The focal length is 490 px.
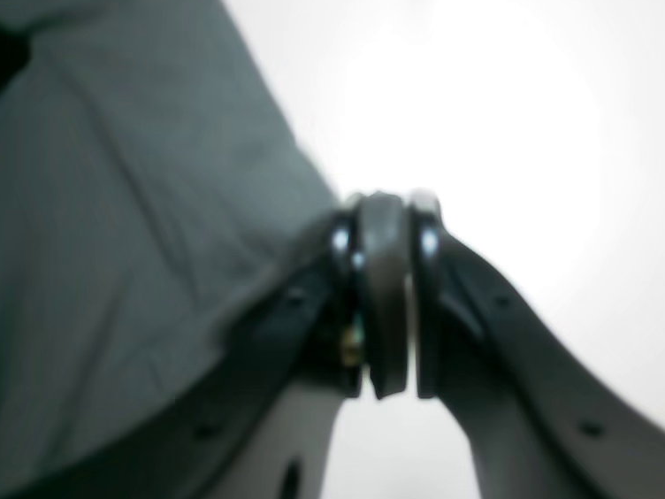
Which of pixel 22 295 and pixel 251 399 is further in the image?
pixel 22 295

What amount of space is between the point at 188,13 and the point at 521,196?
0.835ft

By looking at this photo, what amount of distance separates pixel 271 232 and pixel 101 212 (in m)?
0.11

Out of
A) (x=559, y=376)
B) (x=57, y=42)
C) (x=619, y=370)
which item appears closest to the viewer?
(x=559, y=376)

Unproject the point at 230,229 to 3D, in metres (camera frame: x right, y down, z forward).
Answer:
(-0.058, -0.011, 0.299)

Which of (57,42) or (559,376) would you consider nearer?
(559,376)

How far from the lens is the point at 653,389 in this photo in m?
0.23

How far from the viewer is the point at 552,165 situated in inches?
10.67

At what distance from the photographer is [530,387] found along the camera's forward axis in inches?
2.43

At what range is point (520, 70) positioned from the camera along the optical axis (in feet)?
0.95

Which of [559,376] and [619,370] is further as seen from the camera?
[619,370]

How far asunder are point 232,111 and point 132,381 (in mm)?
172

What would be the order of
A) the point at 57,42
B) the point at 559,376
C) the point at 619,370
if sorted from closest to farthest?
1. the point at 559,376
2. the point at 619,370
3. the point at 57,42

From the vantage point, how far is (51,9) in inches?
14.68

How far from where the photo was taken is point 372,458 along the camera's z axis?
0.25 metres

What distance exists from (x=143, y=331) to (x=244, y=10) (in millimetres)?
218

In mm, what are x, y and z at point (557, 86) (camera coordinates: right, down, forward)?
(138, -100, 283)

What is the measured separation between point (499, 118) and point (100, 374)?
0.27m

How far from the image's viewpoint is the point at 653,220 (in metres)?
0.25

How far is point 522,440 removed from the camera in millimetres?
62

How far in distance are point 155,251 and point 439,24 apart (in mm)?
227

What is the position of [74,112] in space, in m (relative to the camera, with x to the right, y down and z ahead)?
(-0.164, -0.088, 0.344)

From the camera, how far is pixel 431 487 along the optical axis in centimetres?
23.9
